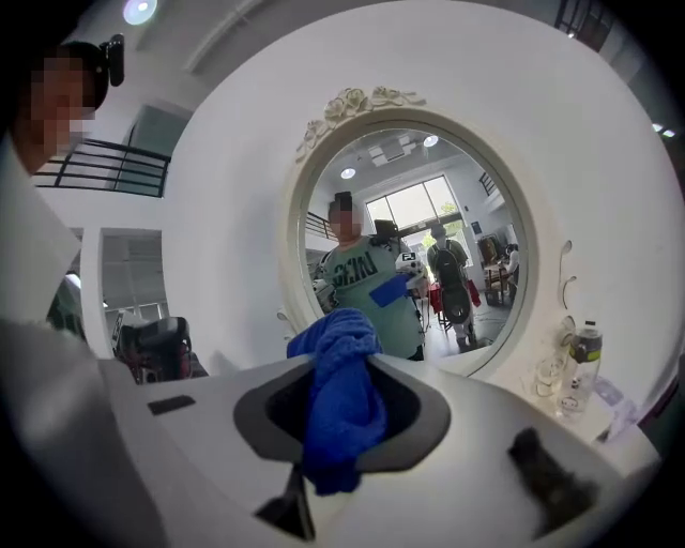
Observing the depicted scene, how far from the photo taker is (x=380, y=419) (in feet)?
0.214

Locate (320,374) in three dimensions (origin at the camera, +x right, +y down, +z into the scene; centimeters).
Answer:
(-1.3, 5.5, 7.9)

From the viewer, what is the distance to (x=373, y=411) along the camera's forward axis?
69 mm

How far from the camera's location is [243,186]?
1.577ft

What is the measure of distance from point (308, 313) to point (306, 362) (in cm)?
27.4

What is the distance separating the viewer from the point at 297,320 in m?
0.339

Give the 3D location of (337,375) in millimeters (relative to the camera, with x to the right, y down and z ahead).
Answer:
(-4, 54, 77)

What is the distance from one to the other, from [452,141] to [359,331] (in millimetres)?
382

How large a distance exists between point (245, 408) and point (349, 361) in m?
0.054

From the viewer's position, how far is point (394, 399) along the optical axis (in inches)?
2.66

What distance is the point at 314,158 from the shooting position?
0.325m

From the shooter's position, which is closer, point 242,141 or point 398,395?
point 398,395

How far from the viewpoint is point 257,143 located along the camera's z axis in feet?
1.491

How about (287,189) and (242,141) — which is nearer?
(287,189)

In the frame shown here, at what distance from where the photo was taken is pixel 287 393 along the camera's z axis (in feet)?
0.211

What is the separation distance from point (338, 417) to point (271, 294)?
1.411 ft

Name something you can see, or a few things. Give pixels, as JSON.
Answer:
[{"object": "small bottle", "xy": [583, 360]}]
